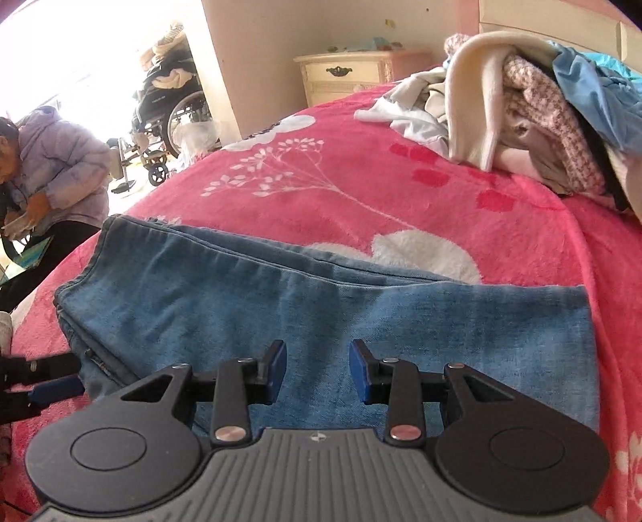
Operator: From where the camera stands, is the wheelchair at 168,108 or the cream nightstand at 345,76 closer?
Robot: cream nightstand
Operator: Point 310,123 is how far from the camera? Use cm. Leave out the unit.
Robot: 51
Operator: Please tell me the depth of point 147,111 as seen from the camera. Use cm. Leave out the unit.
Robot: 134
